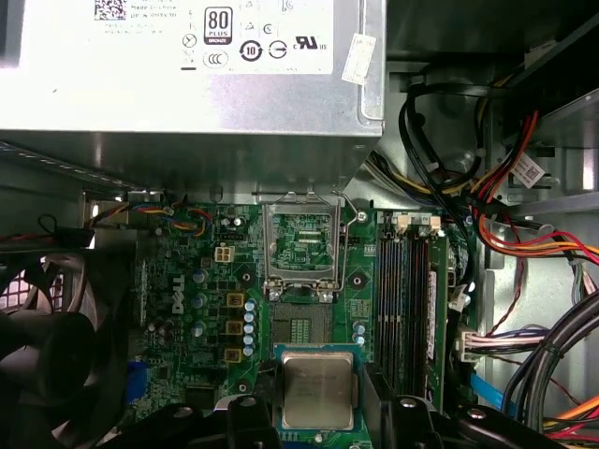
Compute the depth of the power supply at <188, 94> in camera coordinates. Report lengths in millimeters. About 113 millimeters.
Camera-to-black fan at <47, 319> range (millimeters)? About 149 millimeters.
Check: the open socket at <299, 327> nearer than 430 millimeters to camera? Yes.
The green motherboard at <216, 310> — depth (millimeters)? About 251 millimeters.
